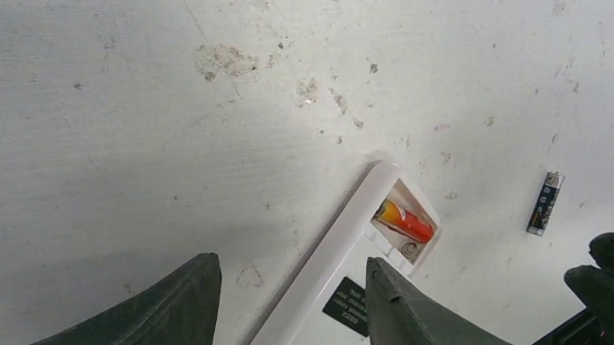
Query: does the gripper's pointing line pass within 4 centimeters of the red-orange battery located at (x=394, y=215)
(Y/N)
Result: N
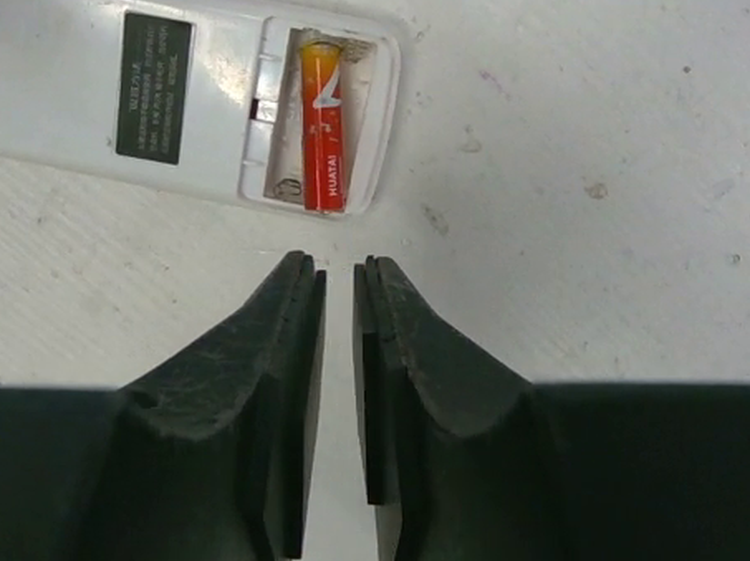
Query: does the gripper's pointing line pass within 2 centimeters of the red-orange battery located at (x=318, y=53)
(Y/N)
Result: Y
